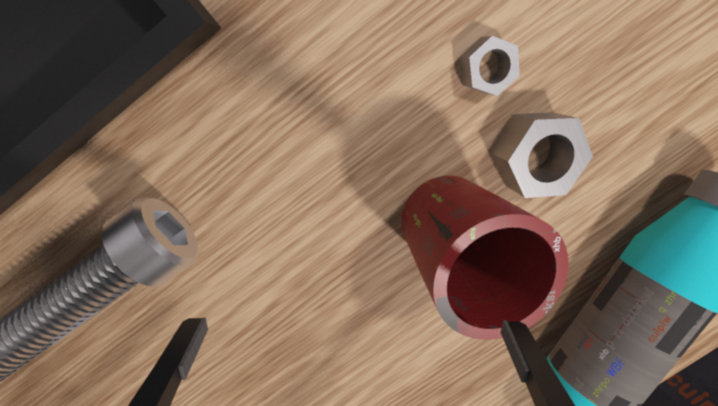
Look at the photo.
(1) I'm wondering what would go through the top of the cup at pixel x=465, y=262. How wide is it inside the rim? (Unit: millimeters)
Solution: 38
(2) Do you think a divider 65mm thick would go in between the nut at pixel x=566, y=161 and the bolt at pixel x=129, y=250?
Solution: yes
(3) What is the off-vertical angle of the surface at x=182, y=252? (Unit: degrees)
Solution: 1
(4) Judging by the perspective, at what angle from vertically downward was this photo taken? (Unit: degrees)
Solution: 22
